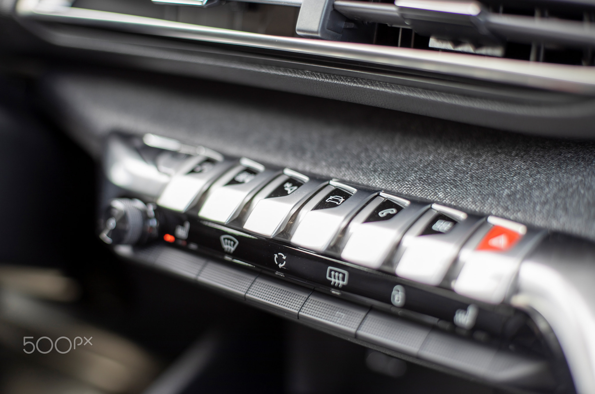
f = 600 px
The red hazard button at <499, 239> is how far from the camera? about 216 millimetres
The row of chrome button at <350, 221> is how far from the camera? about 236 millimetres
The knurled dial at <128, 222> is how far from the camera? about 291 millimetres
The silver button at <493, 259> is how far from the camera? about 210 millimetres
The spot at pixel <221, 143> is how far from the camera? about 310 millimetres
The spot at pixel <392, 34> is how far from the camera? about 247 millimetres
